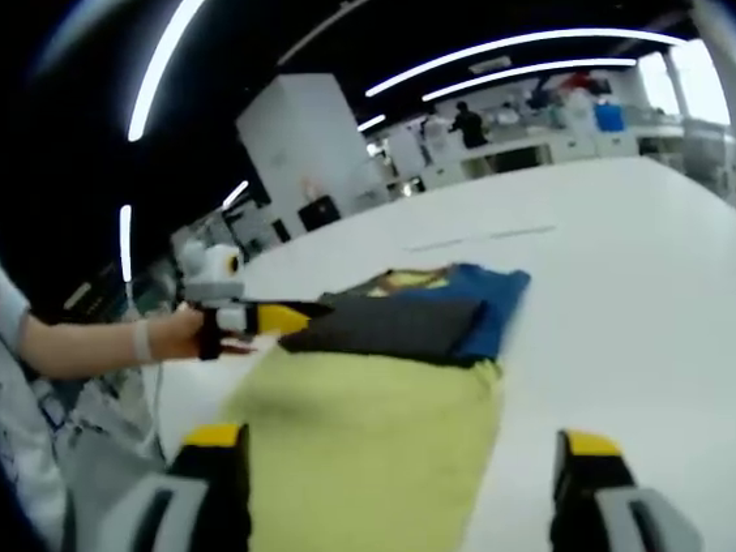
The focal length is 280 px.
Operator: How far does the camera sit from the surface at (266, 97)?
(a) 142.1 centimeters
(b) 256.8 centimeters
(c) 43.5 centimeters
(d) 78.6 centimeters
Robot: b
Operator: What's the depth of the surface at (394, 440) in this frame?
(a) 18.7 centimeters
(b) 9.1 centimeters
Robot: a
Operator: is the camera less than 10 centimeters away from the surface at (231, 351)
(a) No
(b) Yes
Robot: a
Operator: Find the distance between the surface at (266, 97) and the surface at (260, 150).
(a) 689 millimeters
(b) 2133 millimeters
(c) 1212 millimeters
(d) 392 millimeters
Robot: a
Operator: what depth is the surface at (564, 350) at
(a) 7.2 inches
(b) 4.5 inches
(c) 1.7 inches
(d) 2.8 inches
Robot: a
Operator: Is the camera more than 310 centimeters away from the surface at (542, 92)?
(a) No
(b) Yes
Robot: b
